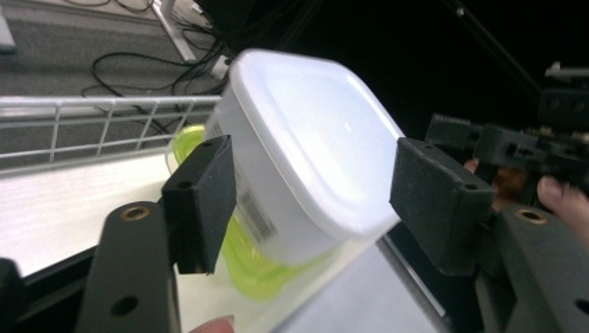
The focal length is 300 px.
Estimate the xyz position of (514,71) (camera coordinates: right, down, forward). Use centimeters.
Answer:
(72.1, -30.8, 97.0)

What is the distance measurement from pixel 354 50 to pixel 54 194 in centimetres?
125.9

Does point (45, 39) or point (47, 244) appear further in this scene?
point (45, 39)

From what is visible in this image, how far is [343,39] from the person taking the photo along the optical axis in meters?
1.278

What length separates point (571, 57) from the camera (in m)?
0.889

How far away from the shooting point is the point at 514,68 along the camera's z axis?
0.969 meters

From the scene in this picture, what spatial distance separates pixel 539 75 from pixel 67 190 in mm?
1222

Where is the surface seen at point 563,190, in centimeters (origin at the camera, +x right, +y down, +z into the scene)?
(19.2, 1.8, 21.2)

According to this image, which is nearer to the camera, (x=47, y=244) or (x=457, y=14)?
(x=47, y=244)

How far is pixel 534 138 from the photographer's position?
0.691 ft

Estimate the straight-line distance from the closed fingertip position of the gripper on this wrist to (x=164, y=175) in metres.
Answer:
0.151

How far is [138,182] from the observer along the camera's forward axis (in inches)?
8.10

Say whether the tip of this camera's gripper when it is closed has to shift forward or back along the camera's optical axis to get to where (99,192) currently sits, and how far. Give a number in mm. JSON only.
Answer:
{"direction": "forward", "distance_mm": 75}

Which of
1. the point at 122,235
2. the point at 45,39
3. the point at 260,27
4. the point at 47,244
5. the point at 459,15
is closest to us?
the point at 122,235

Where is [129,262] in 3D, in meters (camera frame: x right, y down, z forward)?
(-0.032, 0.019, 0.058)

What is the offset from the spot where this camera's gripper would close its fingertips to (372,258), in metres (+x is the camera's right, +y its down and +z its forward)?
(0.153, 0.184, 0.501)

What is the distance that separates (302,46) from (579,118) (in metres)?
1.292

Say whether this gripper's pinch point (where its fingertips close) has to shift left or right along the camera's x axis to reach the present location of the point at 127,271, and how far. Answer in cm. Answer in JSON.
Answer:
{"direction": "left", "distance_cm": 4.2}

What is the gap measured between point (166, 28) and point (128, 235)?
1.887 metres

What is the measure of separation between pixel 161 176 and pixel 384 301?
499mm

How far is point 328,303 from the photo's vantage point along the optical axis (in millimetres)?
484

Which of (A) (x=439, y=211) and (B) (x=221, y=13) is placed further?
(B) (x=221, y=13)

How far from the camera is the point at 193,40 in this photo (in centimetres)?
172.4

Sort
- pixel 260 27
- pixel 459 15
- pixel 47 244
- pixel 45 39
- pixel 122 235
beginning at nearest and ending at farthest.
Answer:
pixel 122 235 → pixel 47 244 → pixel 459 15 → pixel 45 39 → pixel 260 27

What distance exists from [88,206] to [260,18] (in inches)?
60.42

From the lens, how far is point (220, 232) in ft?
0.314

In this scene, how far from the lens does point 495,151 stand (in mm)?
213
